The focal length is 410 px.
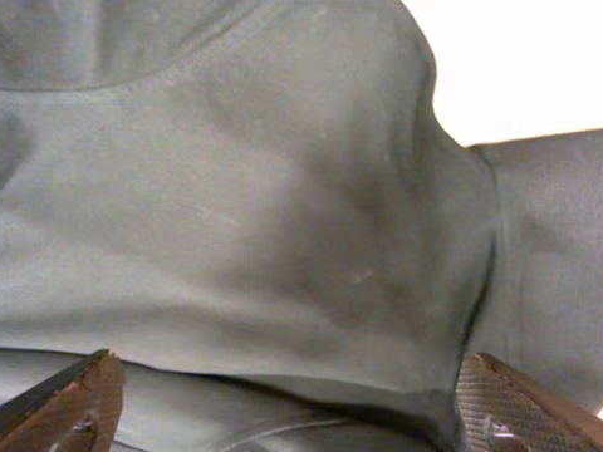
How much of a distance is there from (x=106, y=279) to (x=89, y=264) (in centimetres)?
1.4

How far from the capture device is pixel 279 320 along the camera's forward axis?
0.235 meters

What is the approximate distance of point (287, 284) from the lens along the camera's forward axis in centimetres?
22.8

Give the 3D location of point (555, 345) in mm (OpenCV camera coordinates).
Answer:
(132, 62, 214)

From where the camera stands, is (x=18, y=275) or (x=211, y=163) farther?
(x=18, y=275)

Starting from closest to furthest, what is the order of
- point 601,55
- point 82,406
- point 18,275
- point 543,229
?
point 82,406 < point 601,55 < point 543,229 < point 18,275

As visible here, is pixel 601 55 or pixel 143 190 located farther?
pixel 143 190

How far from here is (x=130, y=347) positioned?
25.6 centimetres

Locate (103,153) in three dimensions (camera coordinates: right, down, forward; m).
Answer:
(-0.111, -0.041, 0.225)

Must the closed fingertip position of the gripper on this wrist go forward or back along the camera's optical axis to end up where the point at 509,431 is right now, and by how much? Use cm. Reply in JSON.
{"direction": "back", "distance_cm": 1.7}

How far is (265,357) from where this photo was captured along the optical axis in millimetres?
242

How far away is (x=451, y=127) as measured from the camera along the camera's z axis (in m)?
0.194

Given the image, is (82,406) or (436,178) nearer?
(82,406)

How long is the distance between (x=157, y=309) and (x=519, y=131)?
0.715 feet

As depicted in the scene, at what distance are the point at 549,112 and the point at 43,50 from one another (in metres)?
0.257

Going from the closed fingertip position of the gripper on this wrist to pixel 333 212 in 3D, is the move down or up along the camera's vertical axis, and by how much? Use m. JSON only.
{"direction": "up", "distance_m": 0.041}

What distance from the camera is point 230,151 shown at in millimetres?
213

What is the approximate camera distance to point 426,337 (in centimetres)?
22.3

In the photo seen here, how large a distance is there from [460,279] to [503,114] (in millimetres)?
83

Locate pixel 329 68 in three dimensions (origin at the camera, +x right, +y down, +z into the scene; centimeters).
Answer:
(1.3, -7.6, 19.5)

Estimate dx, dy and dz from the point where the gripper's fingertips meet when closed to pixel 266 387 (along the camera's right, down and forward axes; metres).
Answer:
(-0.018, 0.064, 0.153)

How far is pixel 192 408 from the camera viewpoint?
0.851 ft

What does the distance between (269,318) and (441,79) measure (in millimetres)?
154

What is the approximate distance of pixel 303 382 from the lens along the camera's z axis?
0.243m

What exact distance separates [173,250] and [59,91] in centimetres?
10.8

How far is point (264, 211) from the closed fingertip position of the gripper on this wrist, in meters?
0.132

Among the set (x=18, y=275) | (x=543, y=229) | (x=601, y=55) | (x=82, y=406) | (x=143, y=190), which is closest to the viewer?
(x=82, y=406)
